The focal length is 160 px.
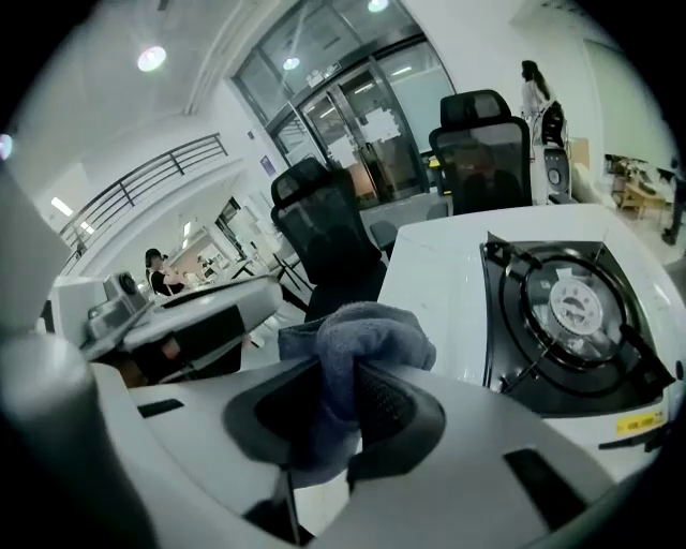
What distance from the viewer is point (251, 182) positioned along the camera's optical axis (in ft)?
11.771

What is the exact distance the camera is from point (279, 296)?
0.371 feet

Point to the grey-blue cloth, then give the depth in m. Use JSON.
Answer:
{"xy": [360, 338], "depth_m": 0.097}

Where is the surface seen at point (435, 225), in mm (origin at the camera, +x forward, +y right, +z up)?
(413, 278, 153)

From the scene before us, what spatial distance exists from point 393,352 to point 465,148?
3.207 ft

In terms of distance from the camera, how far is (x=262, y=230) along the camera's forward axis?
4.154 meters

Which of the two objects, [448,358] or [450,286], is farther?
[450,286]

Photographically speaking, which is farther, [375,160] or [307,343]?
[375,160]

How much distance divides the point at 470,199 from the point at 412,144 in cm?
230.3

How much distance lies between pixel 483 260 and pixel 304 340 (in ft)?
0.757

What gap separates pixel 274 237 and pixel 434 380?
4.586 m

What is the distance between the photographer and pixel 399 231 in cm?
48.3

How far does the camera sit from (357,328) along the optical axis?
0.327 feet

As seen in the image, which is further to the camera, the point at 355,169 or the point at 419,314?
the point at 355,169

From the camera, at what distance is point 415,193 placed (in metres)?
2.636

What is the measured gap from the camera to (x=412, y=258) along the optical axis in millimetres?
367

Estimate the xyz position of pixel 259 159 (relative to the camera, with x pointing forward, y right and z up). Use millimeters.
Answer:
(2988, -1803, 2738)

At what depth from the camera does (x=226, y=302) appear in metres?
0.080
